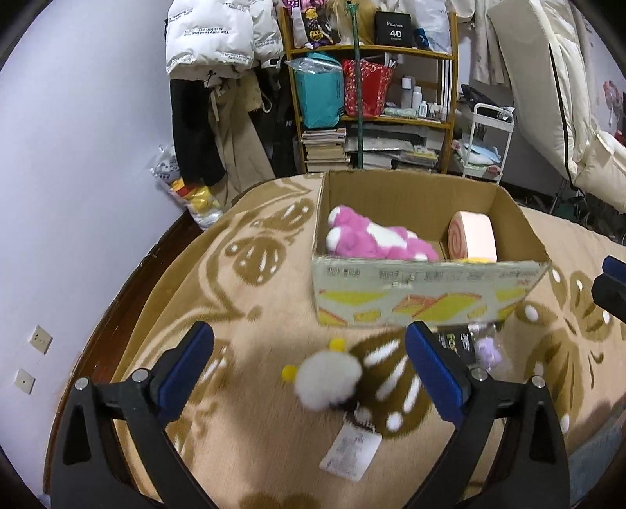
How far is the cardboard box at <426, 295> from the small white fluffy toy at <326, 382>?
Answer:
Around 4.6 in.
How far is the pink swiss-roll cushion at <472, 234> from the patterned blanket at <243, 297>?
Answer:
Around 12.2 in.
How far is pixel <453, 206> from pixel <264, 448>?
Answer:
Around 14.2 in.
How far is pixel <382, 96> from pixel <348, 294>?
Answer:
Around 37.5 in.
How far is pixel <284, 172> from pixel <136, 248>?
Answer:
Around 31.4 in.
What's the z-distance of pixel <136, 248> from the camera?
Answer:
Around 35.2 in.
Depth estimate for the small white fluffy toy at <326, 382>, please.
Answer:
Around 7.6 in.
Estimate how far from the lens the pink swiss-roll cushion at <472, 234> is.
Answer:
Around 10.0 in.
